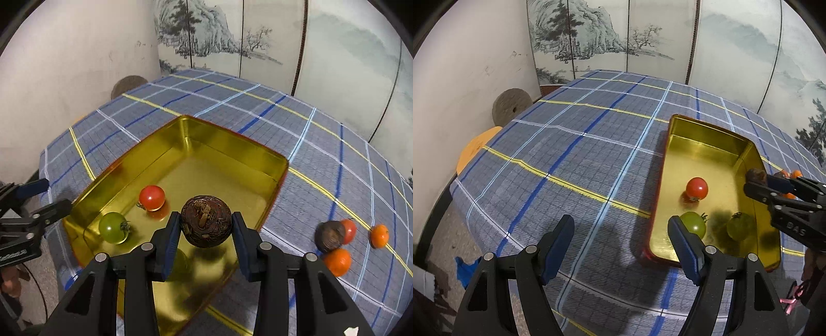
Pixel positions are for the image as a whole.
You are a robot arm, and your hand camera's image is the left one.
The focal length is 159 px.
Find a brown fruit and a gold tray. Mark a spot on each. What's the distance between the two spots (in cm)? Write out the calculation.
Brown fruit: at (206, 222), depth ≈ 10.3 cm
Gold tray: at (233, 152), depth ≈ 22.9 cm
Offset in the image plane ≈ 7.6 cm
Depth offset = 22.9 - 10.3 = 12.6 cm
Straight-line distance = √(offset in the image plane² + depth offset²) = √(7.6² + 12.6²) = 14.7 cm
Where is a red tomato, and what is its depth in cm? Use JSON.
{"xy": [153, 197], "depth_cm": 17.1}
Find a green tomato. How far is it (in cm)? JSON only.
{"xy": [113, 227], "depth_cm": 14.2}
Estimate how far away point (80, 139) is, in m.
0.305
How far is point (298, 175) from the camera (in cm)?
21.8
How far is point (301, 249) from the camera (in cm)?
14.9
